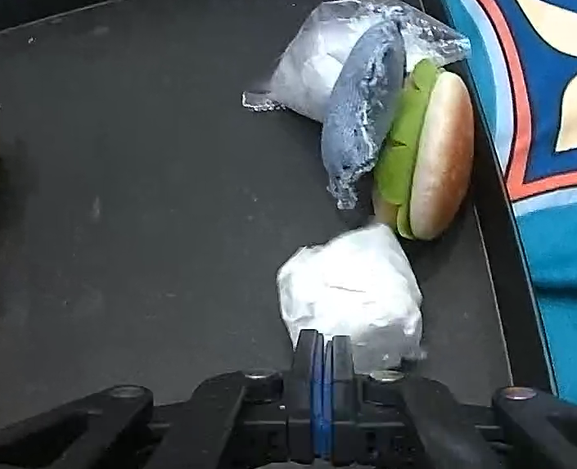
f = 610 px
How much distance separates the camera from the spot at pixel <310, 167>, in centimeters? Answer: 24.7cm
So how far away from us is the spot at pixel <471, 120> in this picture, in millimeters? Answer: 198mm
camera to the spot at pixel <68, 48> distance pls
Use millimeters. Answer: 332mm
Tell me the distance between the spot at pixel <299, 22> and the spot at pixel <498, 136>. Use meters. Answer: 0.123m
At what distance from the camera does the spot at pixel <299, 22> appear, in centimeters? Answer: 30.2cm
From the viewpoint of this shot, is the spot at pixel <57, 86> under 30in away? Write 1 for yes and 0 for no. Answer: 1
